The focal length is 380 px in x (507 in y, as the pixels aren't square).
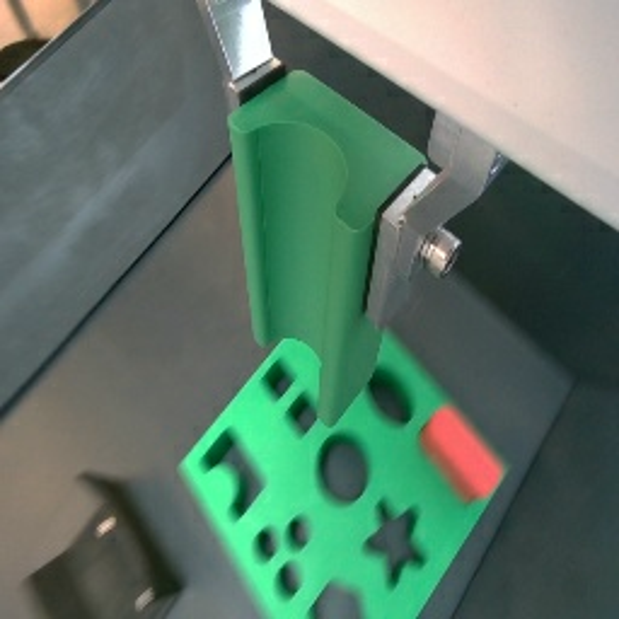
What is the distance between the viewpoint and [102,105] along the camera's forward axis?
48.9cm

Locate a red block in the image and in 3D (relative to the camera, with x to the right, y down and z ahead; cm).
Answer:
(460, 448), at (13.3, 8.8, 31.7)

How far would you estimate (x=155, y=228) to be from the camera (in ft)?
1.736

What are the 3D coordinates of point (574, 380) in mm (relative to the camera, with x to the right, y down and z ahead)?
(306, 60, 421)

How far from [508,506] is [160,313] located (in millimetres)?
445

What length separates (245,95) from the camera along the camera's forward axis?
0.137 metres

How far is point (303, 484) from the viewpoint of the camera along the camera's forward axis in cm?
37.0

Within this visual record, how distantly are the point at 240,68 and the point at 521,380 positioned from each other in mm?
418

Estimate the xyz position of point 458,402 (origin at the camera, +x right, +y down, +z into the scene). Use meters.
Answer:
(0.177, 0.080, 0.427)

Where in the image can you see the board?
(337, 496)

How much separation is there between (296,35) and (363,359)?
42.0 centimetres

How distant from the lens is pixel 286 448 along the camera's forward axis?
38.2 centimetres

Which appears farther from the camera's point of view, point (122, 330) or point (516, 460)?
point (122, 330)

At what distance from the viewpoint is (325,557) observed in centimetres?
34.8

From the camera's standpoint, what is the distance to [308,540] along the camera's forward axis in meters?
0.355

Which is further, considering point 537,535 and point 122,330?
point 122,330

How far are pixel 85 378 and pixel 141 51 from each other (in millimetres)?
333

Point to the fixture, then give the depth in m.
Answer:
[100, 569], 0.404 m

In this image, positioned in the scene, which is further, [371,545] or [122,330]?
[122,330]

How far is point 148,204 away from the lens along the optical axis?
1.714 ft
